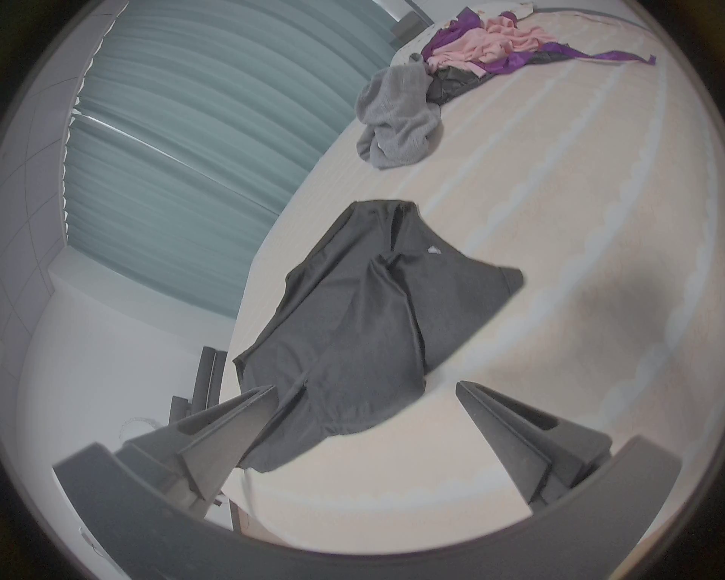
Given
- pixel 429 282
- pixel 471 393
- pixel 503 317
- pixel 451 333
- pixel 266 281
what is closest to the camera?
pixel 471 393

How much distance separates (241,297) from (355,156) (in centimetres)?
217.5

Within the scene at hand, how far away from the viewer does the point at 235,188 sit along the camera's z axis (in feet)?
4.095

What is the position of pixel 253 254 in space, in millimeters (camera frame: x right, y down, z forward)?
(-1040, -344, 1718)

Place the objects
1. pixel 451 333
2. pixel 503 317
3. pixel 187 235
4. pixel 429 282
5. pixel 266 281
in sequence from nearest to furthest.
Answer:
pixel 503 317 → pixel 451 333 → pixel 429 282 → pixel 266 281 → pixel 187 235

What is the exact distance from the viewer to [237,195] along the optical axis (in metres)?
1.290

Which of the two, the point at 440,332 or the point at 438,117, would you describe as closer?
the point at 440,332

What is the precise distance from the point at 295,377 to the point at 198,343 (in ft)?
7.975

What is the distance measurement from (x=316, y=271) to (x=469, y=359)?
26.5cm

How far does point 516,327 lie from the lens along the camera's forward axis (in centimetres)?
10.6

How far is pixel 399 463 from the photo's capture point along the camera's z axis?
123 mm

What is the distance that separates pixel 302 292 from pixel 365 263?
148mm

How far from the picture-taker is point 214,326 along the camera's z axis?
82.48 inches

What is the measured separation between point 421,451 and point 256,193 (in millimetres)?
1730

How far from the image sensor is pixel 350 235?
29.1 cm

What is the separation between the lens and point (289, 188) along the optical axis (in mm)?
1370

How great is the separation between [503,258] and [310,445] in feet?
0.933

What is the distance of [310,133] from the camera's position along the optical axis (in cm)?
110.3

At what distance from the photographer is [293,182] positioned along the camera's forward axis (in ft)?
4.392

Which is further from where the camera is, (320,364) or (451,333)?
(320,364)

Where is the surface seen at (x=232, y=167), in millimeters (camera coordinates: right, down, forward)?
(-954, -907, 1129)

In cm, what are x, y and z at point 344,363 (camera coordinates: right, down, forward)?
(-1.9, 8.1, 20.9)

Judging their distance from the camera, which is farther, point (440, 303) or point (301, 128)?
point (301, 128)
